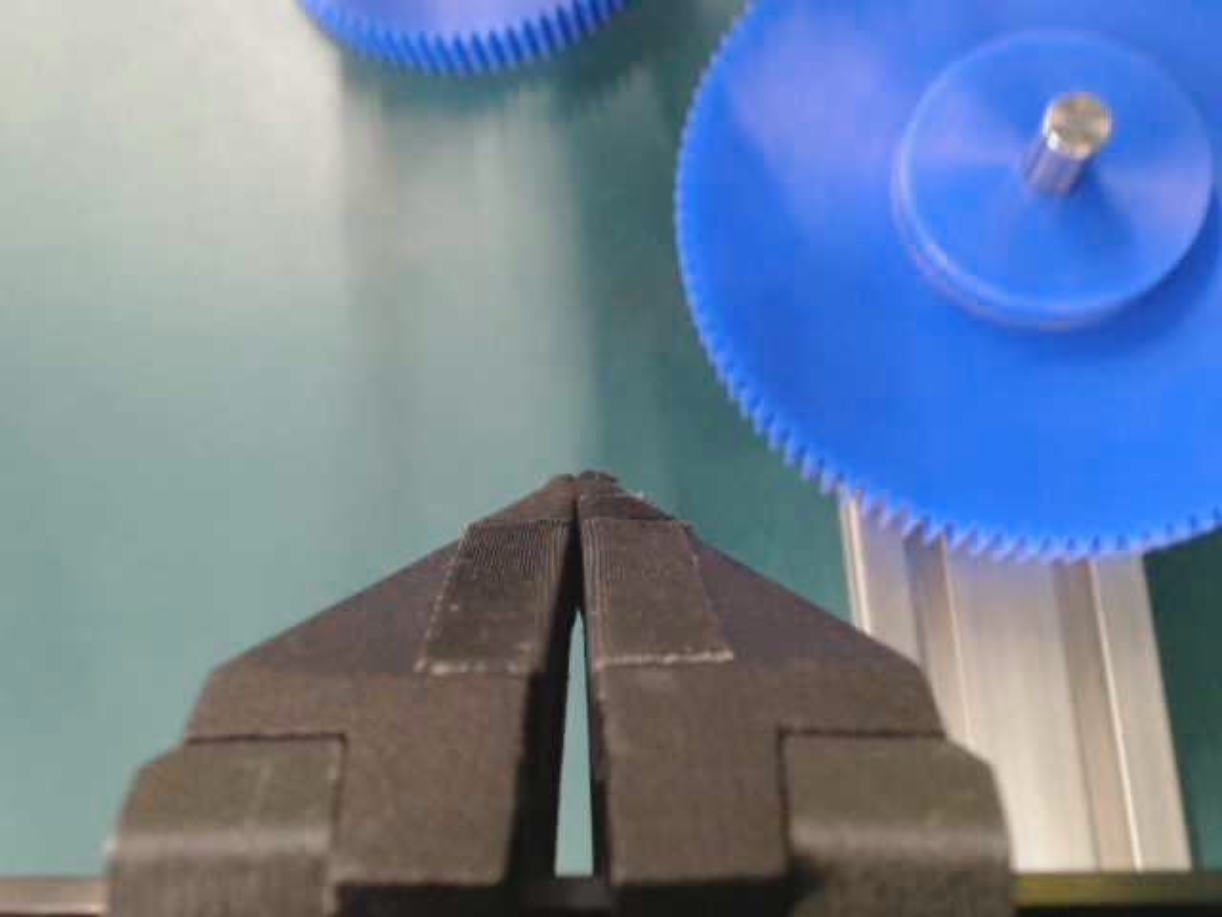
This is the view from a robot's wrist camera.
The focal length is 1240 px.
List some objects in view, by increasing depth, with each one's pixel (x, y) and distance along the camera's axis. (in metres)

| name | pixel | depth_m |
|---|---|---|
| metal shaft | [1075, 125] | 0.224 |
| blue plastic gear | [972, 356] | 0.246 |
| aluminum rail | [1053, 675] | 0.260 |

